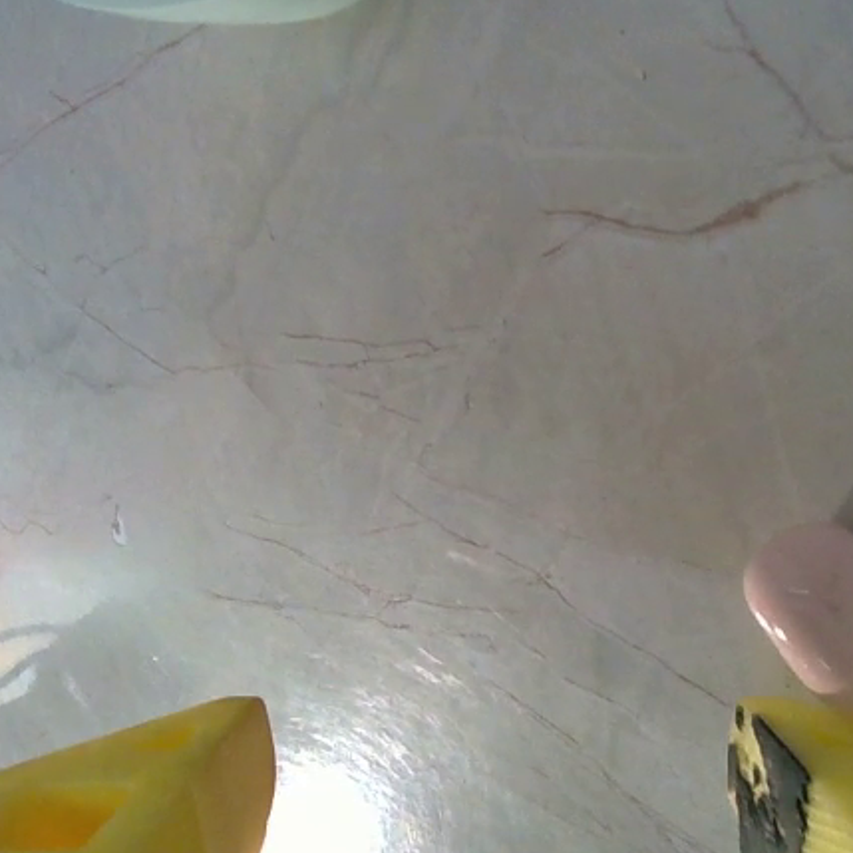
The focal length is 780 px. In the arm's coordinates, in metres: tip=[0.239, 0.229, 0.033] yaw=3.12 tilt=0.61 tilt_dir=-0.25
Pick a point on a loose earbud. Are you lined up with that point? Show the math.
Loose earbud: at (846, 615)
Spot straight below the gripper: (592, 646)
Offset right in the picture ~ 0.033 m
Offset up in the picture ~ 0.017 m
Picture right, in the arm's axes = (cos(yaw), sin(yaw)) = (cos(3.12), sin(3.12)) = (-1.000, 0.022)
Picture up, in the arm's axes = (-sin(yaw), cos(yaw)) = (-0.022, -1.000)
Move = offset right * picture right + offset up * picture up = 0.033 * (-1.000, 0.022) + 0.017 * (-0.022, -1.000) = (-0.033, -0.016) m
Target = tip + move = (0.239, 0.229) + (-0.033, -0.016) = (0.206, 0.213) m
Distance to move = sqrt((-0.033)**2 + (-0.016)**2) = 0.037 m
Lined up (within 0.02 m)? 0.037 >= 0.02, so no
